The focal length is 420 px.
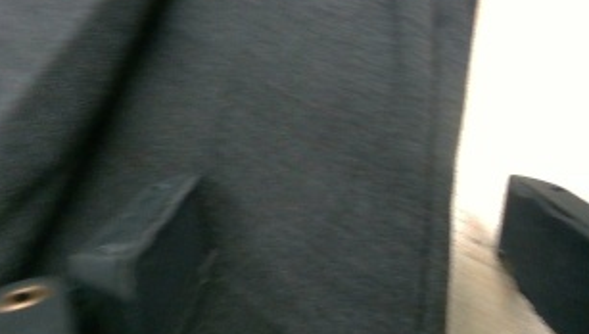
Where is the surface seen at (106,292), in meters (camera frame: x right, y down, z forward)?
(-0.029, 0.019, 0.065)

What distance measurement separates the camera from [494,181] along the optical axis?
0.332ft

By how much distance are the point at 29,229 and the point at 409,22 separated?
12.5 centimetres

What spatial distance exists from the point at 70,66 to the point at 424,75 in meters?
0.105

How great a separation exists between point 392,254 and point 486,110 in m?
0.056

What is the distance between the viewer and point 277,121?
114 millimetres

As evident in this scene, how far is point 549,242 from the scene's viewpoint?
2.71 inches

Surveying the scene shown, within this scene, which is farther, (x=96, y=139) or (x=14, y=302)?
(x=96, y=139)

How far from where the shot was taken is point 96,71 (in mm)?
130

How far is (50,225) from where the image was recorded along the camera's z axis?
119mm

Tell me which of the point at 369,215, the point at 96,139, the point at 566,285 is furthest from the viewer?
the point at 96,139

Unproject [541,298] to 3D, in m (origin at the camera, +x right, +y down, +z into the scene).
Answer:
(0.043, 0.023, 0.070)

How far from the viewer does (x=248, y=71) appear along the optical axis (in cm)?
12.3

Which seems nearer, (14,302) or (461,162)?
(14,302)

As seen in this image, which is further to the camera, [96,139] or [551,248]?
[96,139]

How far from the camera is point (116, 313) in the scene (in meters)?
0.065

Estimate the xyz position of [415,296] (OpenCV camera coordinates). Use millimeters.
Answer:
(25, 27, 86)

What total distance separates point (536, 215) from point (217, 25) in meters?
0.108

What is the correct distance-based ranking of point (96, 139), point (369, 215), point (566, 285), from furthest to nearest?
point (96, 139) → point (369, 215) → point (566, 285)

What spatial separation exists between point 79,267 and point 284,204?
46 millimetres

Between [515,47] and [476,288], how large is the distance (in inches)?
3.00

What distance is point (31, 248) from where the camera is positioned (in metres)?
0.115

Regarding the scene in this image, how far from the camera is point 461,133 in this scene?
0.374 ft
